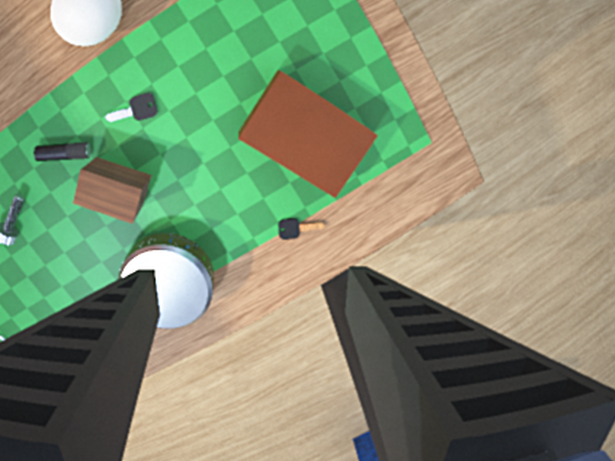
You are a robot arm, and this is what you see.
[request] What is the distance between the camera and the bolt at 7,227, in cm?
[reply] 36 centimetres
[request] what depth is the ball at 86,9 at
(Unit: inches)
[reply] 11 inches
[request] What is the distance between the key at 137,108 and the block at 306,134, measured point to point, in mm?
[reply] 141 millimetres
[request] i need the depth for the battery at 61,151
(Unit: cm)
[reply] 35 centimetres
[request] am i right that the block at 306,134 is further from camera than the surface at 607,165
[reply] nope
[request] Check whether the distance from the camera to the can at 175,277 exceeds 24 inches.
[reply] nope
